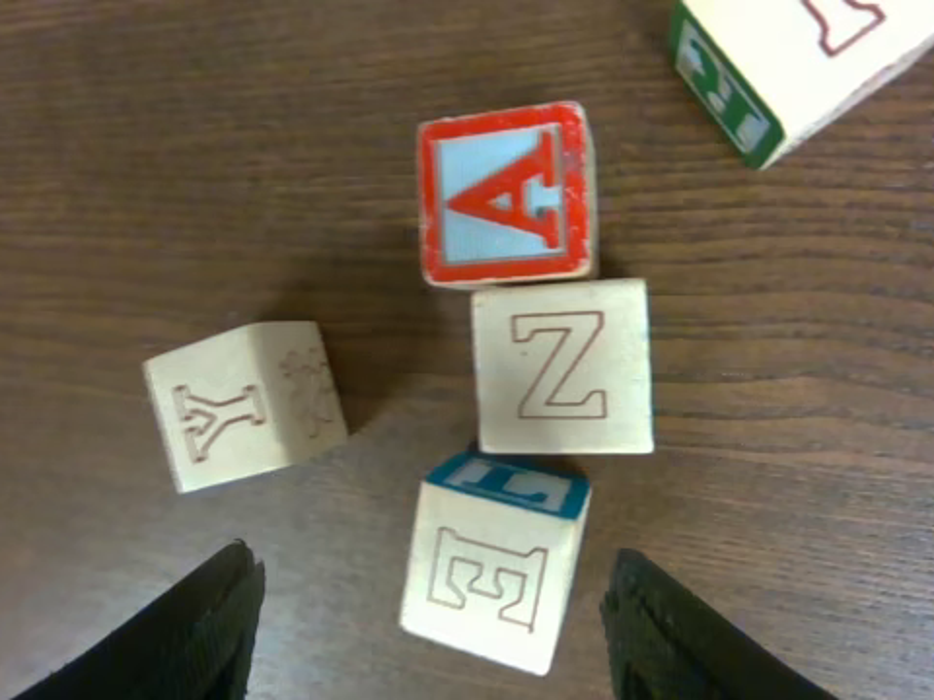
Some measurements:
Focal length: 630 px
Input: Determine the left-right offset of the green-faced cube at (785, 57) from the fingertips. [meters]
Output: Right 0.056 metres
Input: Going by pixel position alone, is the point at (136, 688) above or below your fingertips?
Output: Below
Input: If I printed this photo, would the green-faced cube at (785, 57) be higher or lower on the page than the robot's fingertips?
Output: Higher
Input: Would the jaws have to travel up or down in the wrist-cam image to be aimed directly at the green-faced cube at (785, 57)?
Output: Up
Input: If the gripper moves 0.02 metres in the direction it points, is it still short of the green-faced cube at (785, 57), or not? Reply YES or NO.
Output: YES
